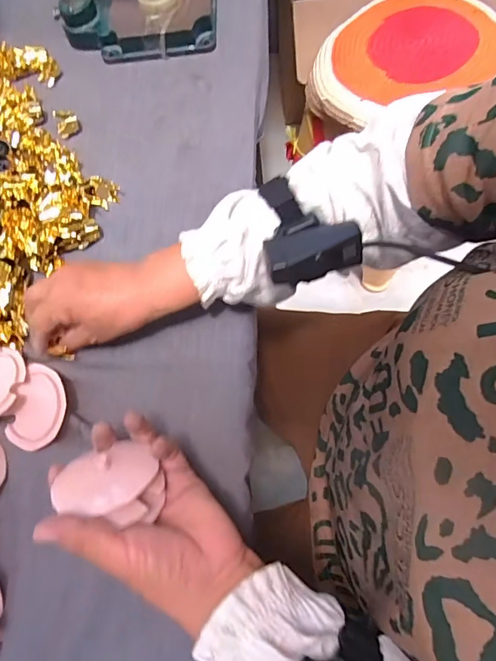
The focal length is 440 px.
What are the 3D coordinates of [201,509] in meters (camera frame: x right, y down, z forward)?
(-0.036, 0.125, 0.303)

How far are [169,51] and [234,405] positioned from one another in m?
0.46

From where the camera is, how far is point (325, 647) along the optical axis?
254 mm

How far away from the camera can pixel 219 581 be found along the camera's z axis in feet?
0.90

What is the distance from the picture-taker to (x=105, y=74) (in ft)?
1.83

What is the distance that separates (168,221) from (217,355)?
0.558 ft

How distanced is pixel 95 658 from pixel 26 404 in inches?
8.60

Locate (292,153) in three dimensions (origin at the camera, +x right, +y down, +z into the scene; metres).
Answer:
(0.093, -0.411, 1.017)

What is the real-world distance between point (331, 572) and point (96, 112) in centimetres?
59.1

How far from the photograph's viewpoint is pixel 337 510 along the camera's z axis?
41.5 centimetres

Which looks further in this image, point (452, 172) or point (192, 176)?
point (192, 176)

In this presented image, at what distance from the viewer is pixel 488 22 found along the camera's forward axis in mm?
751

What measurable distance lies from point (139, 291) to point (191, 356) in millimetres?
87

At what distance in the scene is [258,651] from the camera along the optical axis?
0.813ft

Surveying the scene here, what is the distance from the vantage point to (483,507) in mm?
232

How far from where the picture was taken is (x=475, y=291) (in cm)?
27.0

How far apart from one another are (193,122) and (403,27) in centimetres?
49.5

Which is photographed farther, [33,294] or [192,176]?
[192,176]

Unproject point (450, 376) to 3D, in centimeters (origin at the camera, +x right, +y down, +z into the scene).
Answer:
(11.6, 2.6, 26.9)

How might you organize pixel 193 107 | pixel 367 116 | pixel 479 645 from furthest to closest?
pixel 367 116 → pixel 193 107 → pixel 479 645

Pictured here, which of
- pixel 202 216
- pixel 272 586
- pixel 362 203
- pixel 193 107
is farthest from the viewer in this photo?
pixel 193 107

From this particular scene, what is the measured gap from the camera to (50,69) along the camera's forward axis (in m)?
0.55
